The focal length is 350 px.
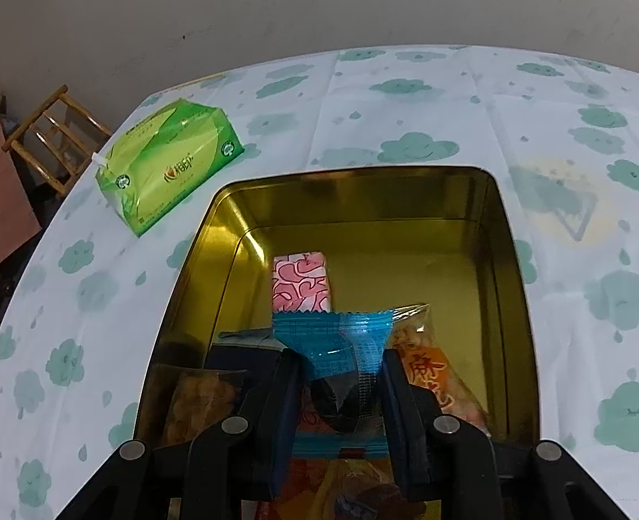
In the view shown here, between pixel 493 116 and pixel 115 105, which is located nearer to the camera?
pixel 493 116

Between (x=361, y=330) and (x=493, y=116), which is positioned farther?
(x=493, y=116)

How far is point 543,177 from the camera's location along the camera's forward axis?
0.229 m

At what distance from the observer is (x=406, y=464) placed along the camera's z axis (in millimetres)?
64

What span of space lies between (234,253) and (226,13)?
3.655 ft

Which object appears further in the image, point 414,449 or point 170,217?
point 170,217

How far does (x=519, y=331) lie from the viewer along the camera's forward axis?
0.441 feet

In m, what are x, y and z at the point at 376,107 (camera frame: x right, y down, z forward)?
(0.057, -0.158, 0.329)

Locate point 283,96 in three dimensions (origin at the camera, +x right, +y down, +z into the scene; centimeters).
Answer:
(-4.6, -19.9, 38.8)

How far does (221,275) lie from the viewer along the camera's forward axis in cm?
22.3

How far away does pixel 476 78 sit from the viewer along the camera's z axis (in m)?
0.335

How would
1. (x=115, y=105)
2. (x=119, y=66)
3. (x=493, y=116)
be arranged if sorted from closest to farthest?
(x=493, y=116), (x=119, y=66), (x=115, y=105)

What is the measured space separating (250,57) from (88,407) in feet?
3.900

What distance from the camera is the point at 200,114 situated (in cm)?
28.8

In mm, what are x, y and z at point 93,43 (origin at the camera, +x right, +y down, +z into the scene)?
(-967, -911, 1007)

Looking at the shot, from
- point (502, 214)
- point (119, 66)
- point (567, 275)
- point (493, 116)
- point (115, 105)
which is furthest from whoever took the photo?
point (115, 105)

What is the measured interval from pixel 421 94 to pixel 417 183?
7.52 inches

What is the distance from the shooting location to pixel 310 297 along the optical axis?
0.613 feet

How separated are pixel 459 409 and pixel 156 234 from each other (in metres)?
0.278

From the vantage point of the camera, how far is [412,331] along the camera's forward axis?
0.533 ft

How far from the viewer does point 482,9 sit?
0.771 meters

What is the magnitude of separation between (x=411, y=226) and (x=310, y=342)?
0.138 metres

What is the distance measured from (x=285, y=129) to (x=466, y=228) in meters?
0.216
